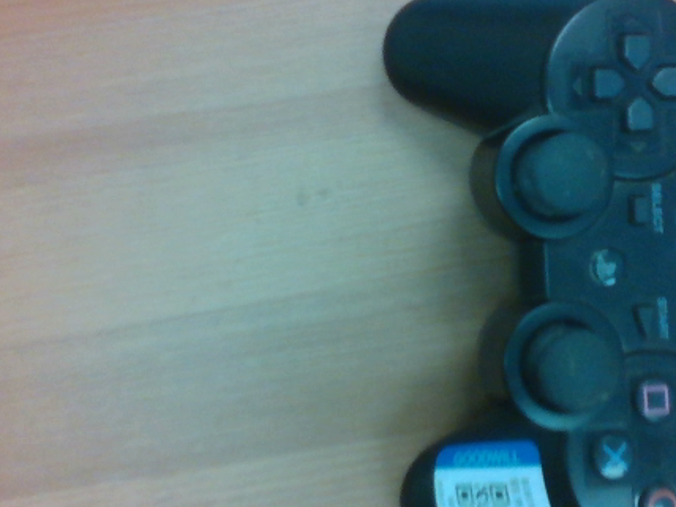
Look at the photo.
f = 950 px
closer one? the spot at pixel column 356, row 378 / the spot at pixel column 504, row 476 The spot at pixel column 504, row 476.
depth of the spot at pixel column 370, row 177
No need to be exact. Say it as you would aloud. Two hundred sixty-nine millimetres.
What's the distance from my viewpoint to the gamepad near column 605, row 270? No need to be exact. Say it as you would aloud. Two hundred twenty-one millimetres.
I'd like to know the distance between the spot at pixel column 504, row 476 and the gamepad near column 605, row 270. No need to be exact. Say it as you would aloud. Fifty-four millimetres.
